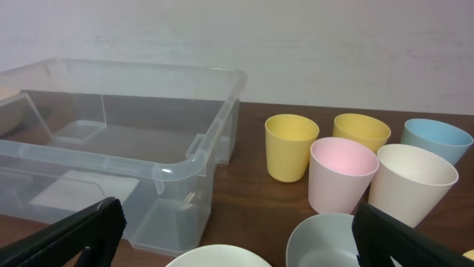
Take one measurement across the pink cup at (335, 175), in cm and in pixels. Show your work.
Physical span ≈ 7.0 cm
Endpoints: (309, 175), (373, 175)
Apparent span = 373 - 309 = 64 px
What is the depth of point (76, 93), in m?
0.467
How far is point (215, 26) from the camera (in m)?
0.513
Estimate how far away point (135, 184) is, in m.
0.195
